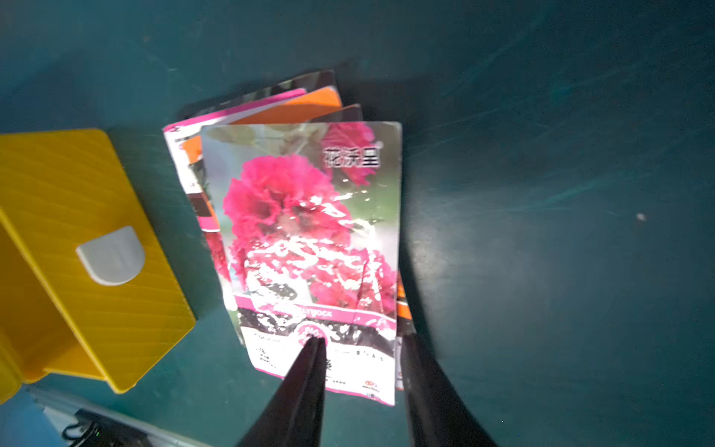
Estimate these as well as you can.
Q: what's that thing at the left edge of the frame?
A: It's a yellow plastic bin or box with a pale grey tab on its side.
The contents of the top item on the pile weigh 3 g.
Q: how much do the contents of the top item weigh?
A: Its contents weigh 3 g.
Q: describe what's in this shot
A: A small pile of flat, glossy packets with a pink flower photo on top lies on a dark teal surface, with a yellow plastic container to the left and dark gripper tips at the bottom.
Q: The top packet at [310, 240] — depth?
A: 0.141 m.
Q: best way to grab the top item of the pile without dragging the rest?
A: Pinch one edge lightly, lift slowly
